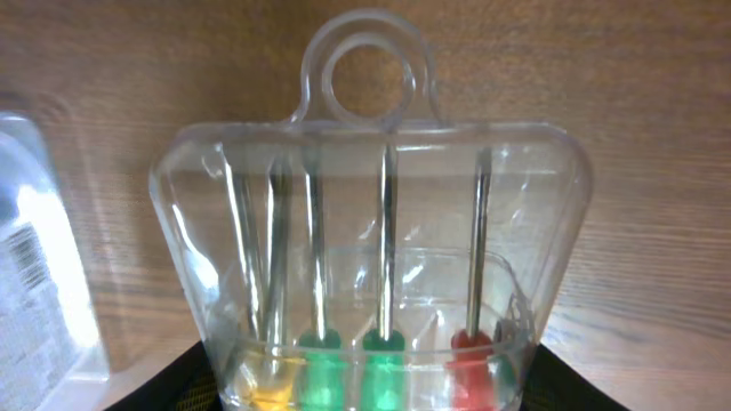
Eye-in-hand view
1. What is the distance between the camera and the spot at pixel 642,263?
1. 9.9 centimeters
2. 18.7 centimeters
2. 18.7 centimeters
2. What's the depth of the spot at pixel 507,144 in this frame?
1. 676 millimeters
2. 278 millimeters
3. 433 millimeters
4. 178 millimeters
4. 178 millimeters
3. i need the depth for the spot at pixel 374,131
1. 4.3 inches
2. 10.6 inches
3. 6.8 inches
3. 6.8 inches
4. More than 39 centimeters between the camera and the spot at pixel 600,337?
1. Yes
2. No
2. No
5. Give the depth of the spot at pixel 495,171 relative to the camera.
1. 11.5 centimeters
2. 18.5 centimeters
2. 18.5 centimeters
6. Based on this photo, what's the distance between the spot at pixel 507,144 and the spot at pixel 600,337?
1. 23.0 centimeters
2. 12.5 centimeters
2. 12.5 centimeters
